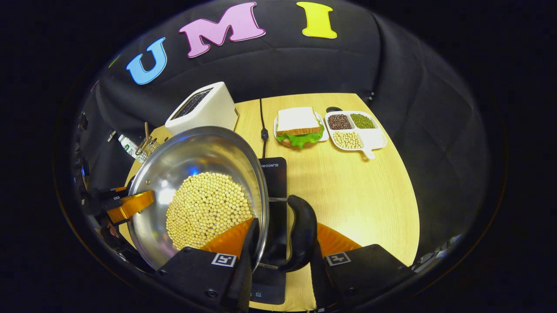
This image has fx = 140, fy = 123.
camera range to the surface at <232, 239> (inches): 3.7
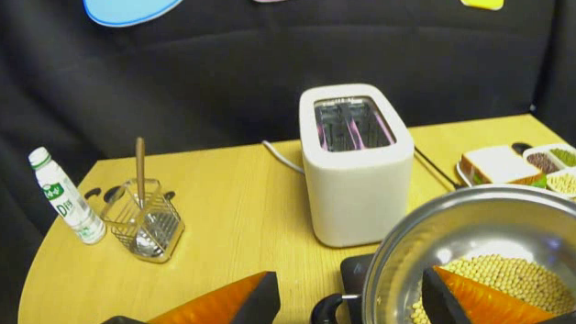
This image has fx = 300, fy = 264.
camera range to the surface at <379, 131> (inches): 14.0
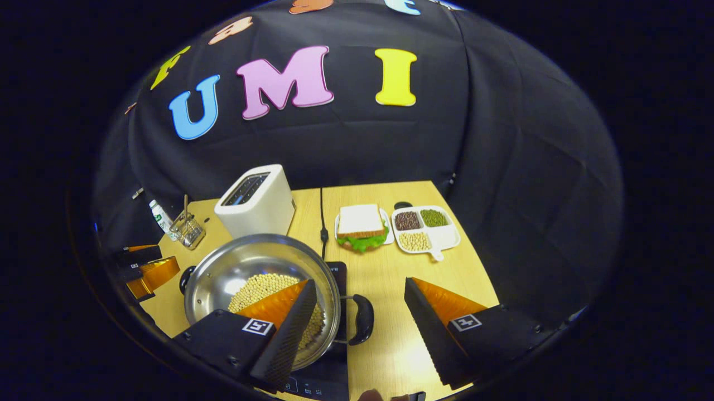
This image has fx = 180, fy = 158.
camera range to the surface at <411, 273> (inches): 12.7
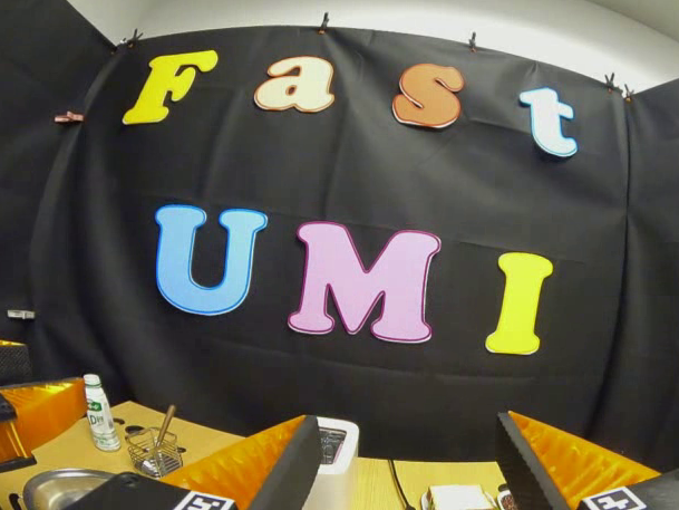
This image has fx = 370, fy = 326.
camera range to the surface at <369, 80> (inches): 41.1
